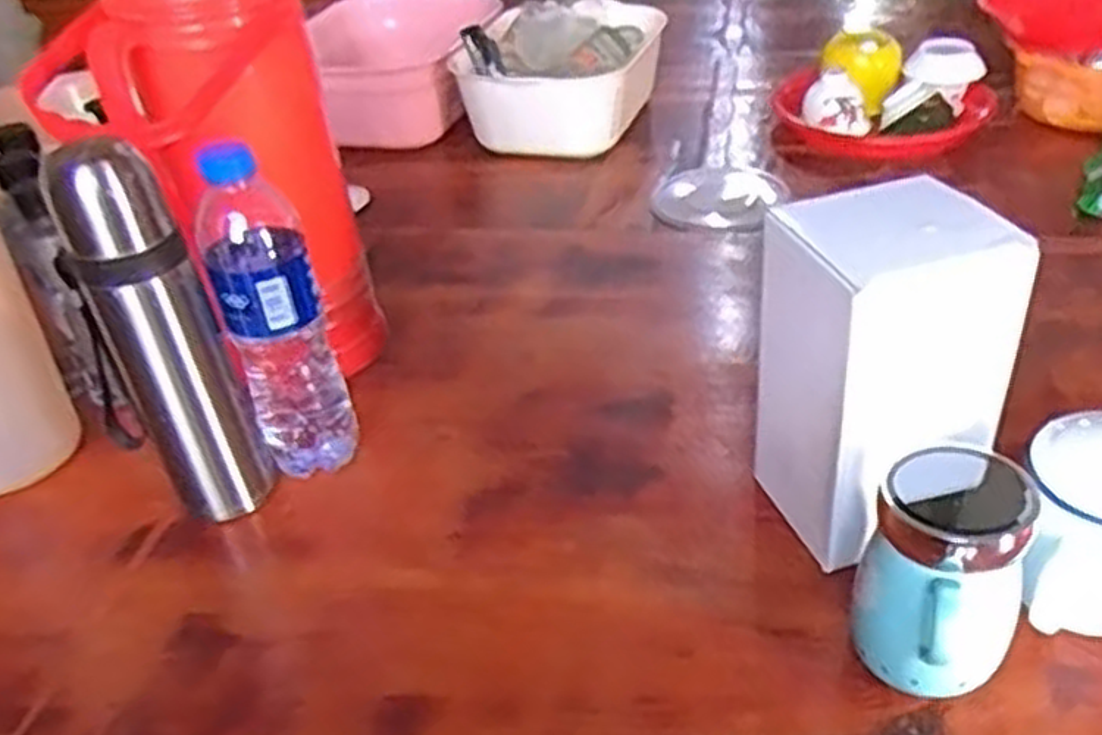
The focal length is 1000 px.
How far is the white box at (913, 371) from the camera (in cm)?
59.8
